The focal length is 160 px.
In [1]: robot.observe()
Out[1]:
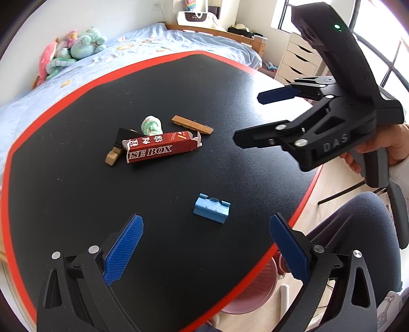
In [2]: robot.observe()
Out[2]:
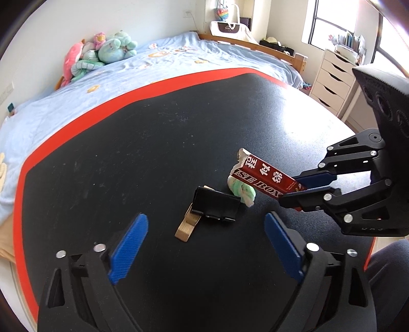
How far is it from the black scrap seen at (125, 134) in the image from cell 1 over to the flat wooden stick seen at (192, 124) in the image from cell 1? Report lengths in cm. 9.0 centimetres.
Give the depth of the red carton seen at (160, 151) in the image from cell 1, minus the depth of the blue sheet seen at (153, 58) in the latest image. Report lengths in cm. -52.9 centimetres.
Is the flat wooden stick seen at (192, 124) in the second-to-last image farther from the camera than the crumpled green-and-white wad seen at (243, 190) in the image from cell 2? Yep.
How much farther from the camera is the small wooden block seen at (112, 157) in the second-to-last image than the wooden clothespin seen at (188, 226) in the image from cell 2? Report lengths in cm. 3.3 centimetres.
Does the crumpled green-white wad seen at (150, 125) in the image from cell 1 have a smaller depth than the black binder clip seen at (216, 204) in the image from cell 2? Nope.
